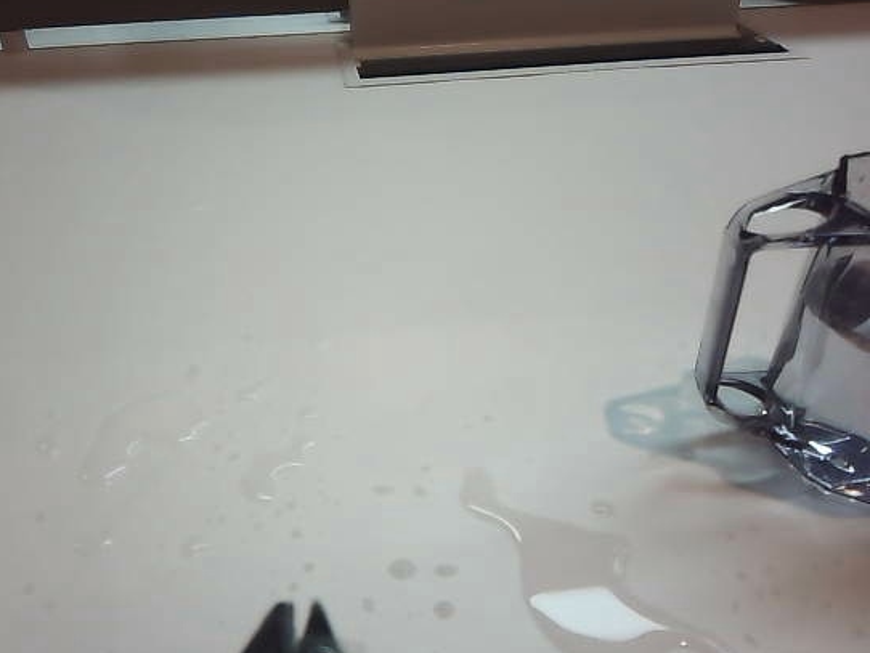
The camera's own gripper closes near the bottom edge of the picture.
[request] How far should you strafe to line up with the faceted grey-tinted mug?
[reply] 152 mm right.
[request] Report fingertip-to-puddle range.
[reply] 161 mm.
[request] Along the approach vector, what's the offset from the TCP to the faceted grey-tinted mug?
[reply] 156 mm.
